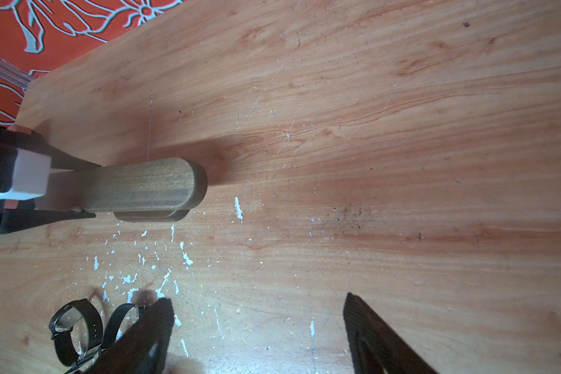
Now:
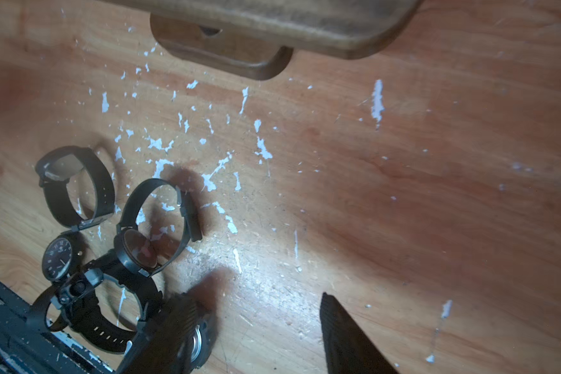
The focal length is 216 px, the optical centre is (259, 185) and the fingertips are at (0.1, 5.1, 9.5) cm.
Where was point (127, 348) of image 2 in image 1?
out of view
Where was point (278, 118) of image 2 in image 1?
[192, 237]
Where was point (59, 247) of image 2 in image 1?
out of view
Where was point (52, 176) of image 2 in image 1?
[61, 329]
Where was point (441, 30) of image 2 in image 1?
[256, 163]
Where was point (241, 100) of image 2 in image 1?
[171, 233]
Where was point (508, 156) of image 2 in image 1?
[307, 215]
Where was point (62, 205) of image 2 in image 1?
[67, 350]
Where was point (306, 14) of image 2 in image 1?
[164, 201]
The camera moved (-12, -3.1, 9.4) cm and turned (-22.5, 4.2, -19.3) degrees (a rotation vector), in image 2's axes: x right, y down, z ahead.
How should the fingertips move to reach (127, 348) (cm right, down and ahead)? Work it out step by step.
Same point in image 1: out of view, so can't triangulate
Estimated depth ≈ 17.9 cm
Right of the camera ≈ -10.9 cm
Down from the camera ≈ 12.6 cm
Offset = (right, down, depth) - fingertips = (-10.9, 12.6, 17.9) - (0.1, 5.1, 9.5) = (-11.0, 7.5, 8.4) cm
Between the fingers? no
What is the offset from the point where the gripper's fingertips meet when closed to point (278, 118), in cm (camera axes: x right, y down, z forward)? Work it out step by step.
Same point in image 1: (192, 237)
Lens distortion: small
Corrected for the turn = (192, 237) rotated by (22.5, -4.2, 19.3) degrees = (175, 124)
Parallax in x = 175 - 278 = -103 px
Pixels from centre = 175 - 259 = -84 px
Depth = (focal length · move right - pixels from centre · move ahead) / parallax = (216 · (-12) - (-84) · 9.4) / (-103) = (-2592 - (-789.6)) / (-103) = -1802.4 / (-103) = 17.5 cm
Right of the camera ≈ 1.5 cm
Down from the camera ≈ -5.0 cm
Offset = (right, down, depth) - fingertips = (1.5, -5.0, 17.5) - (0.1, 5.1, 9.5) = (1.4, -10.1, 8.0) cm
Between the fingers? no
